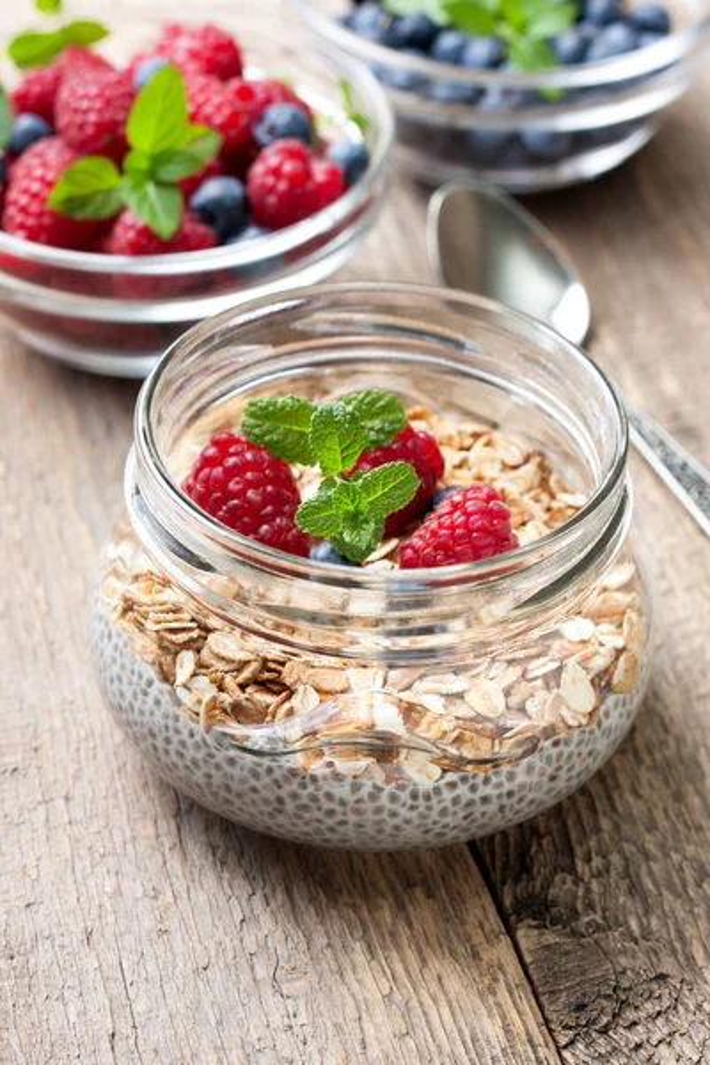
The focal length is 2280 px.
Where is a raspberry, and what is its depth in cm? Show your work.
Position in the image: (249, 492)
Edges: (203, 449), (309, 549)
Size in the image = √((309 − 203)² + (549 − 449)²) = 146 px
Real size ≈ 2.4 cm
Distance = focal length × real size / size in the image = 2280 × 2.4 / 146 = 37.5 cm
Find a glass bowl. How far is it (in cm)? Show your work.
Position in the image: (375, 641)
Edges: (290, 838), (476, 300)
Size in the image = √((476 − 290)² + (838 − 300)²) = 569 px
Real size ≈ 9.1 cm
Distance = focal length × real size / size in the image = 2280 × 9.1 / 569 = 36.5 cm
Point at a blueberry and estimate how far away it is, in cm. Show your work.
Position in the image: (220, 206)
Edges: (210, 178), (231, 235)
Size in the image = √((231 − 210)² + (235 − 178)²) = 61 px
Real size ≈ 1.3 cm
Distance = focal length × real size / size in the image = 2280 × 1.3 / 61 = 48.6 cm
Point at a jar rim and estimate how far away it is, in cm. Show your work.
Position in the image: (366, 574)
Edges: (135, 435), (625, 464)
Size in the image = √((625 − 135)² + (464 − 435)²) = 491 px
Real size ≈ 7.6 cm
Distance = focal length × real size / size in the image = 2280 × 7.6 / 491 = 35.3 cm
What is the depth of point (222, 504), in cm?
37.4
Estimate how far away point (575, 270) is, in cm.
51.9
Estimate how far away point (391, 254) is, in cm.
52.2
